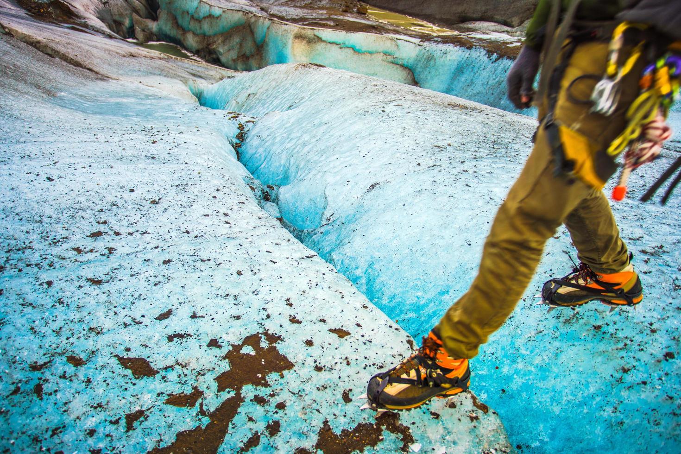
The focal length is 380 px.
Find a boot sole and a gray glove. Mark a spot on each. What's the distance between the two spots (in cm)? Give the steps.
Boot sole: pixel (428, 397), depth ~ 109.6 cm
Gray glove: pixel (523, 78), depth ~ 104.5 cm
Offset in the image plane ~ 92.5 cm
Depth offset = 109.6 - 104.5 = 5.1 cm
Total distance = sqrt(offset in the image plane**2 + depth offset**2) = sqrt(92.5**2 + 5.1**2) = 92.6 cm
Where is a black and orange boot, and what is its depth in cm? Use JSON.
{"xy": [419, 379], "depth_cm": 109.0}
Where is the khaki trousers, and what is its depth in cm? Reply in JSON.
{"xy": [543, 214], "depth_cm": 83.0}
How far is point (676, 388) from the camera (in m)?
1.114
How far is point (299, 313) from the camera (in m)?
1.446
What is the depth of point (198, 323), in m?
1.363
